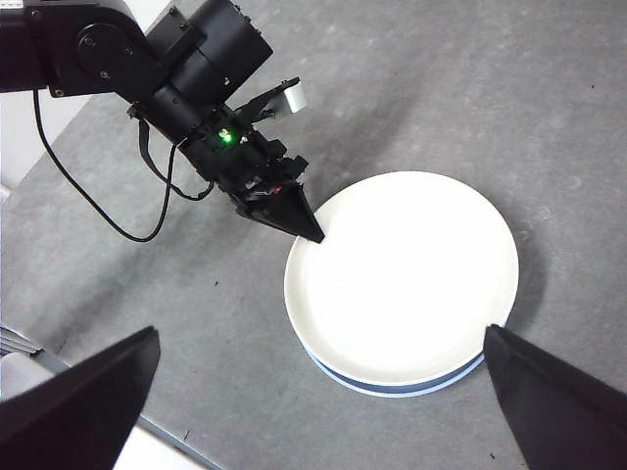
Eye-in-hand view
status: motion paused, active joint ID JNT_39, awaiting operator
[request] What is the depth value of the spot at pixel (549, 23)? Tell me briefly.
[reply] It's roughly 53.0 cm from the lens.
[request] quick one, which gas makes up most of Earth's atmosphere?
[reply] Nitrogen
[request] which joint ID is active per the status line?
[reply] JNT_39
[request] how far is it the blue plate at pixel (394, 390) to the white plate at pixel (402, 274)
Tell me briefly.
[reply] Best guess: 10.4 cm.
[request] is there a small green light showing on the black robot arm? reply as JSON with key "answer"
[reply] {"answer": "yes"}
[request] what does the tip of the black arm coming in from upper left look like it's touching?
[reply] Rim of the white plate
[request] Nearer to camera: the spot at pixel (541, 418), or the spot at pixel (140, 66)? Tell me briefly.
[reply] It looks like the spot at pixel (541, 418) is nearer.
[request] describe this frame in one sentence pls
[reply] A black robot arm reaches in from the upper left to the edge of a white plate that has a blue rim showing beneath it, on a grey surface, with dark gripper jaws at the lower corners.
